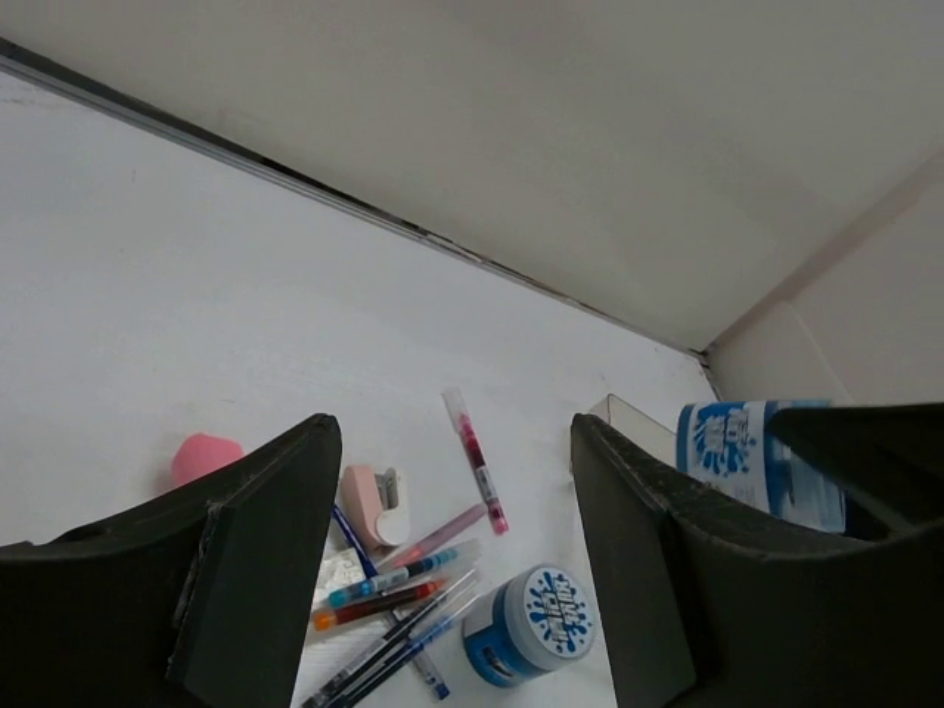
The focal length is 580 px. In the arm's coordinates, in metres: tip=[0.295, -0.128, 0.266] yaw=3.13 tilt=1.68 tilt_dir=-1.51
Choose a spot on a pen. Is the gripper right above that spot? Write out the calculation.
Pen: at (466, 552)
Going straight down, the gripper lands at: (198, 689)
Error right in the image: about 0.160 m
Error up in the image: about 0.121 m
Image right, in the arm's axes = (cos(yaw), sin(yaw)) = (cos(3.13), sin(3.13)) = (-1.000, 0.012)
Image up, in the arm's axes = (-sin(yaw), cos(yaw)) = (-0.012, -1.000)
Move = error right * image right + error up * image up = 0.160 * (-1.000, 0.012) + 0.121 * (-0.012, -1.000) = (-0.161, -0.119) m
Target = tip + move = (0.295, -0.128) + (-0.161, -0.119) = (0.134, -0.247) m
Distance to move = sqrt((-0.161)^2 + (-0.119)^2) = 0.200 m
Lined up (within 0.02 m)? 0.200 >= 0.02, so no
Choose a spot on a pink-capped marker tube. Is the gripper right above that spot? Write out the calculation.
Pink-capped marker tube: at (453, 397)
Going straight down, the gripper lands at: (198, 689)
Error right in the image: about 0.143 m
Error up in the image: about 0.273 m
Image right, in the arm's axes = (cos(yaw), sin(yaw)) = (cos(3.13), sin(3.13)) = (-1.000, 0.012)
Image up, in the arm's axes = (-sin(yaw), cos(yaw)) = (-0.012, -1.000)
Move = error right * image right + error up * image up = 0.143 * (-1.000, 0.012) + 0.273 * (-0.012, -1.000) = (-0.146, -0.271) m
Target = tip + move = (0.295, -0.128) + (-0.146, -0.271) = (0.149, -0.399) m
Distance to move = sqrt((-0.146)^2 + (-0.271)^2) = 0.308 m
Lined up (within 0.02 m)? 0.308 >= 0.02, so no
